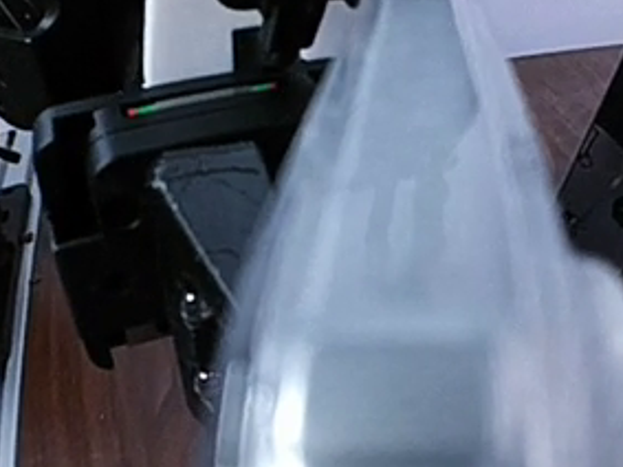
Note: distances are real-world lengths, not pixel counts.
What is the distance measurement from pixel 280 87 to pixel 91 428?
12.42 inches

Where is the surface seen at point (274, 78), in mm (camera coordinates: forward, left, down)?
(142, 7, -30)

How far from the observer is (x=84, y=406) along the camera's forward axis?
41.2cm

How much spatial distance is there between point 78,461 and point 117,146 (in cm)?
30.5

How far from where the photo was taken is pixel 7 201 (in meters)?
0.569

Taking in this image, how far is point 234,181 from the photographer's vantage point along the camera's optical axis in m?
0.120

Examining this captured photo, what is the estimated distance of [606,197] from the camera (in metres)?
0.270

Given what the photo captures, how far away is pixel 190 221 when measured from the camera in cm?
11.5

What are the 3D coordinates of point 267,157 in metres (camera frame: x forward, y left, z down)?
(0.130, 0.008, -0.013)

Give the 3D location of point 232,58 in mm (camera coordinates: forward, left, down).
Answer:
(152, 17, -36)

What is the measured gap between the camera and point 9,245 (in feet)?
1.703

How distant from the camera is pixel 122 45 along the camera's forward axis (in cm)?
23.1

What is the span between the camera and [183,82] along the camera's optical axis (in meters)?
0.142

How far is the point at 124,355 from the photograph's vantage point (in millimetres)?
439
